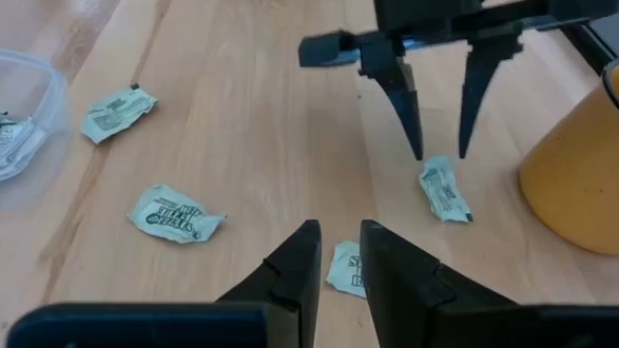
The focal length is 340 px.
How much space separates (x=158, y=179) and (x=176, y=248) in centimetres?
5.1

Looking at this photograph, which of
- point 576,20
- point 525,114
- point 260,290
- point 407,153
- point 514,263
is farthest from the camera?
point 525,114

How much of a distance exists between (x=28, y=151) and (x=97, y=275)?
0.097 m

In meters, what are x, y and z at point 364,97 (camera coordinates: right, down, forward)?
(0.049, -0.068, 0.306)

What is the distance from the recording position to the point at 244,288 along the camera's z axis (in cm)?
6.3

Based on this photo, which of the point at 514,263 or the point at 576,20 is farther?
the point at 514,263

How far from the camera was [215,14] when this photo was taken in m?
0.348

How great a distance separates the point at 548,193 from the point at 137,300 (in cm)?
27.3

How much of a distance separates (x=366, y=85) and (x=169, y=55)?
0.179m

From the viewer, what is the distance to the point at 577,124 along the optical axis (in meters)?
0.222

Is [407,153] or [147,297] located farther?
[407,153]

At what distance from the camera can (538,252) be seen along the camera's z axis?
0.237 m

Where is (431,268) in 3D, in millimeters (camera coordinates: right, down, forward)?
(26, 20, 72)

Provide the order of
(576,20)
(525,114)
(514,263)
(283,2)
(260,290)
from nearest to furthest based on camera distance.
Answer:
(260,290)
(576,20)
(514,263)
(525,114)
(283,2)

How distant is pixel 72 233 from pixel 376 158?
207mm

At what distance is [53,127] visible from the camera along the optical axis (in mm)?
233

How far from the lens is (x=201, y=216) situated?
208mm

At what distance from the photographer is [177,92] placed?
10.73 inches

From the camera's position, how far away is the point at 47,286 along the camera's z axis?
175 mm

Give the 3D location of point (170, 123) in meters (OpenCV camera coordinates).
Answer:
(-0.104, -0.037, 0.252)

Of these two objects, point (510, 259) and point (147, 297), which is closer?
point (147, 297)

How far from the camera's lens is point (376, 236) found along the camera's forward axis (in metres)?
0.092

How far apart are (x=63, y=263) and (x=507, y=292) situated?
0.862ft
